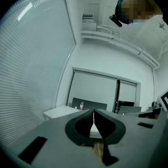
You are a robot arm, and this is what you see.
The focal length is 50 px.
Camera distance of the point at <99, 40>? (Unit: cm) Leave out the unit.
148.2
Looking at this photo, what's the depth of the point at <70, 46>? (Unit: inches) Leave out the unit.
41.2
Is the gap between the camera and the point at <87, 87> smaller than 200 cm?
yes
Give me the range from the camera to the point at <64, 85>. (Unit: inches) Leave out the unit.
45.4
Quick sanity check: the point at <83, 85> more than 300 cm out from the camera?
no
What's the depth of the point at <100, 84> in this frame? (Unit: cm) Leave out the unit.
127.5
